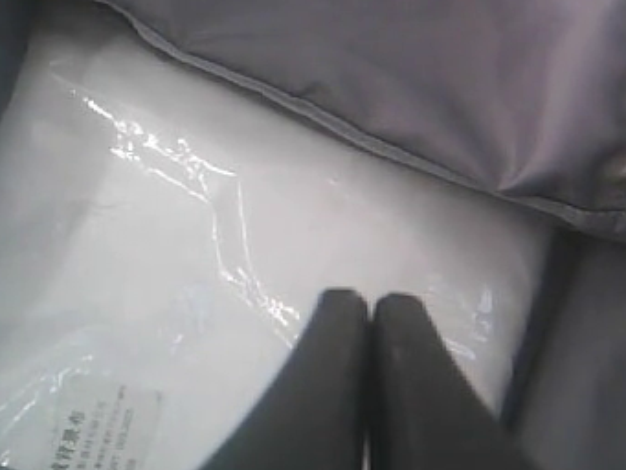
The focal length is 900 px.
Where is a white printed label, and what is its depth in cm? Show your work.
Pixel: (105, 426)
Opposite edges: (54, 438), (143, 462)
Apparent size = sqrt((143 - 54)^2 + (462 - 438)^2) = 92 px
Physical size ≈ 2.9 cm
Distance from the camera = focal length * physical size / apparent size = 900 * 2.9 / 92 = 28.4 cm
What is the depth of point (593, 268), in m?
0.34
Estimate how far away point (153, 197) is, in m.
0.34
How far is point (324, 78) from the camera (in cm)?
32.9
